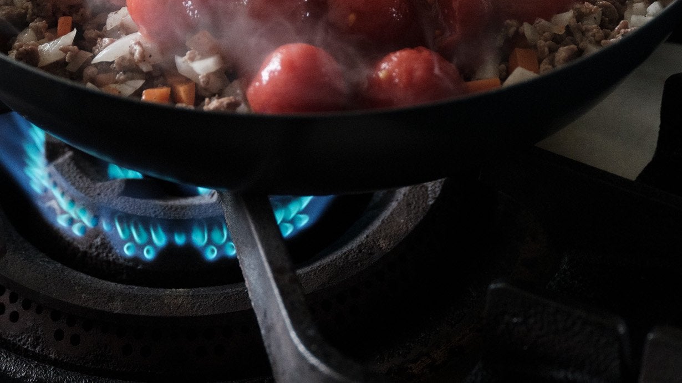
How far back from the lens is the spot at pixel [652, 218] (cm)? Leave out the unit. 47.3
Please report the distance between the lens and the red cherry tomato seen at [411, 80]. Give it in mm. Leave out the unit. 460
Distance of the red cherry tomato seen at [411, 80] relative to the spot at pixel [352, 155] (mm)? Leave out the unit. 36
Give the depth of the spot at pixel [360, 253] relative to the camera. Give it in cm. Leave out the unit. 50.4
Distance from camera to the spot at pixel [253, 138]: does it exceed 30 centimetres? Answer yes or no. Yes.
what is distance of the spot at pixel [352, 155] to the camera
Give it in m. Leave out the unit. 0.438
